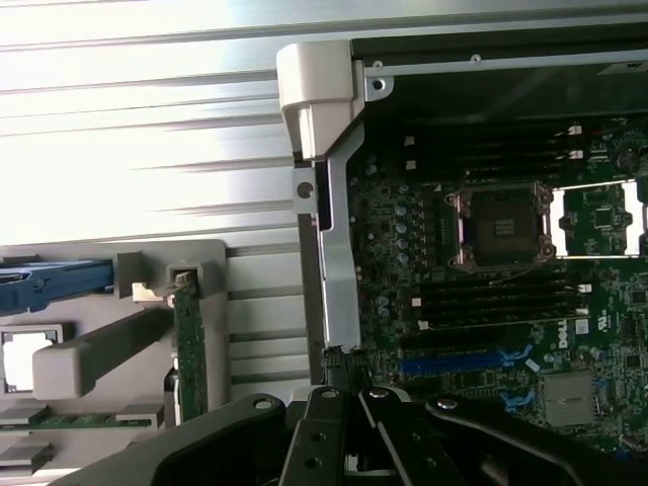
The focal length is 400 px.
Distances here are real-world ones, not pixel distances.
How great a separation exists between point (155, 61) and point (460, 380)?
1.312ft

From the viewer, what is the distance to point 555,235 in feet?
1.12

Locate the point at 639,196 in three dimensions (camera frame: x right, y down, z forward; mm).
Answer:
(242, -39, 302)

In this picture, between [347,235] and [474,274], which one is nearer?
[347,235]

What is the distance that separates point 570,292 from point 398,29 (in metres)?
0.28

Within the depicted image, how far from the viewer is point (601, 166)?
13.81 inches

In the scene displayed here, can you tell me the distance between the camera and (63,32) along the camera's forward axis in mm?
361

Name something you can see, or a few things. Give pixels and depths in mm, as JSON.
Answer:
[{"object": "motherboard", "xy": [486, 303], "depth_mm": 350}]

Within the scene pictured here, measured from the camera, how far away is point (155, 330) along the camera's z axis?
35.5 cm

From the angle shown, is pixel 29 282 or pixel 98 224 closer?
pixel 29 282

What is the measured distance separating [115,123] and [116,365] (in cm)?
22.0

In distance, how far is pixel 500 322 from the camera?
0.34m

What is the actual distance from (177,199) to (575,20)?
1.309 feet

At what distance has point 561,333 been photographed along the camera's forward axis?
35.5 centimetres

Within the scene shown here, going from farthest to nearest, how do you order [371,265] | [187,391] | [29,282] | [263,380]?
[263,380]
[371,265]
[187,391]
[29,282]

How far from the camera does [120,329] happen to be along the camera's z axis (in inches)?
11.41

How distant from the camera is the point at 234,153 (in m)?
0.36

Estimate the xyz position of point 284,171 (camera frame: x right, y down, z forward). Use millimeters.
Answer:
(-36, -70, 365)
